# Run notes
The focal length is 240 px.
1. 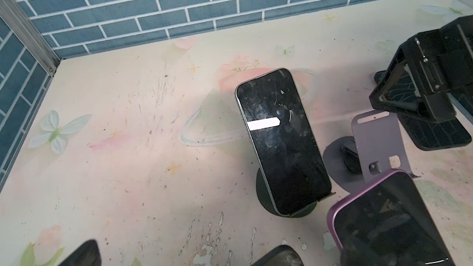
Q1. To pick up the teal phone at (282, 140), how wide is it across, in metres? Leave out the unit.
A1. 0.070

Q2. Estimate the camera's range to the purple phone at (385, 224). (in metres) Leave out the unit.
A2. 0.174

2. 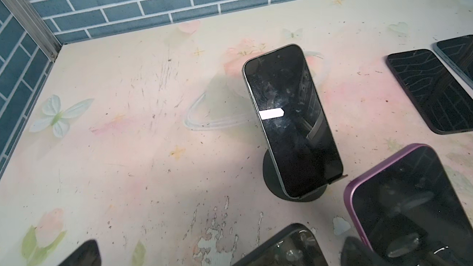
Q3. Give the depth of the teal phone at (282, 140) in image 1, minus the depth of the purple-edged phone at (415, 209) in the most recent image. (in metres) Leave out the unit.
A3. 0.116

